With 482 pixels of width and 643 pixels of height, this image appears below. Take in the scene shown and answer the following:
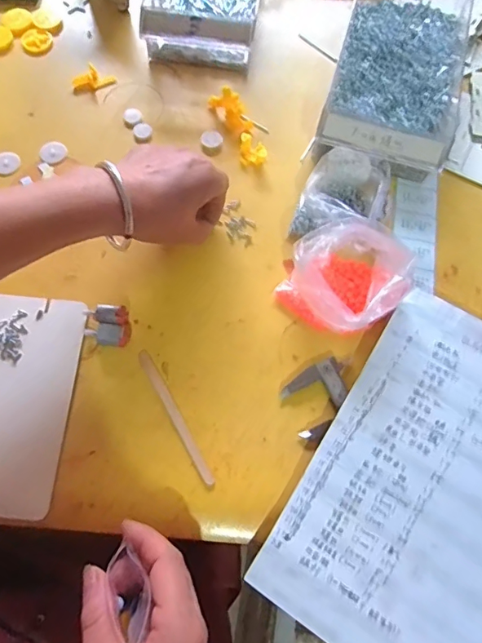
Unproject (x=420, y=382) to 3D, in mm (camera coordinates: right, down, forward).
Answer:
(145, 49, 404)

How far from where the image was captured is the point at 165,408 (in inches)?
15.46

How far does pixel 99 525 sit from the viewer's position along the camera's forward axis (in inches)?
14.38

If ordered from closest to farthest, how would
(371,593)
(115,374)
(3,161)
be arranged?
(371,593) → (115,374) → (3,161)

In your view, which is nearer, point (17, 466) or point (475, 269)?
point (17, 466)

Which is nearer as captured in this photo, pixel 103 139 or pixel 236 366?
pixel 236 366

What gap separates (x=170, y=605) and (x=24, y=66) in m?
0.56

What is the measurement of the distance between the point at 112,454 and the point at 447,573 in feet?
0.86

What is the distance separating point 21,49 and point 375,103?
410 millimetres

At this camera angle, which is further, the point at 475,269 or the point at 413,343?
the point at 475,269

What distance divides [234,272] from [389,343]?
149 mm

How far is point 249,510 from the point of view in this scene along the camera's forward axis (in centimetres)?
37.4

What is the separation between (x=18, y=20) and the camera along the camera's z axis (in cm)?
54.7

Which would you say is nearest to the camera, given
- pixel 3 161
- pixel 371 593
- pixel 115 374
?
pixel 371 593

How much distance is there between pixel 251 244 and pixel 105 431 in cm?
21.6

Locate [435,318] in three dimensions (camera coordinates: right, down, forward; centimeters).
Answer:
(16.6, -0.3, 42.4)

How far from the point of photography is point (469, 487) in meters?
0.38

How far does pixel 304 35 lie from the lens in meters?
0.57

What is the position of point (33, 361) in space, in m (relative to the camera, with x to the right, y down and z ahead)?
(-0.178, 0.034, 0.397)

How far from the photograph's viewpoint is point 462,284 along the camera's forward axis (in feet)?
1.52

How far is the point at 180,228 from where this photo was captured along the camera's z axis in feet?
1.26

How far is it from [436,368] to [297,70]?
37.5cm

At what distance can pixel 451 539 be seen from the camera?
371 mm
